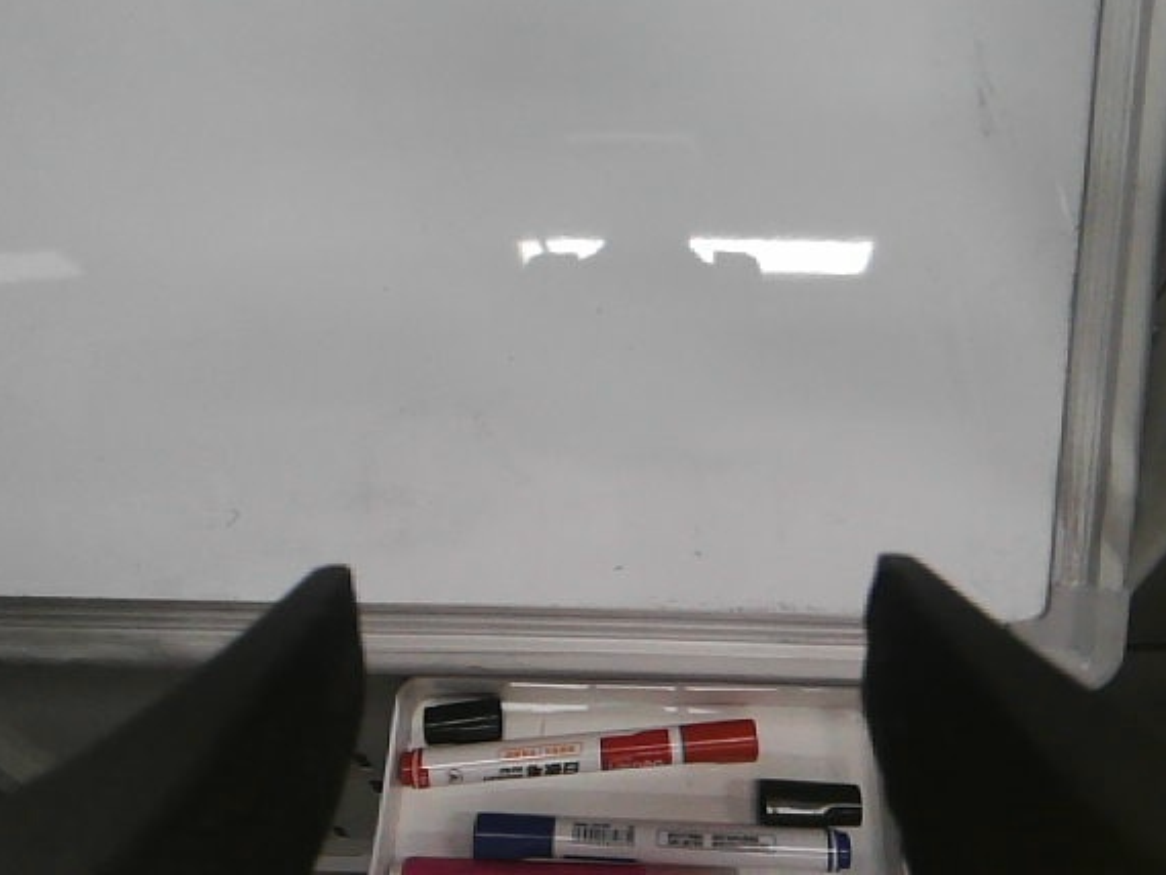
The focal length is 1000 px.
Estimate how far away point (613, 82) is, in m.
0.25
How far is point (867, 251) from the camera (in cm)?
25.9
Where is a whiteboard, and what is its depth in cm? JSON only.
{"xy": [478, 248], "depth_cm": 26.1}
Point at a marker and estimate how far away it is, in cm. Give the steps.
Location: (705, 740)
Edges: (401, 768), (756, 739)
Span in the image = sqrt((756 - 401)**2 + (768 - 739)**2) = 356 px
Actual span ~ 9.9 cm
Distance from the camera = focal length * actual span / span in the image = 1000 * 9.9 / 356 = 27.8 cm
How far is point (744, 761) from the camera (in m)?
0.28
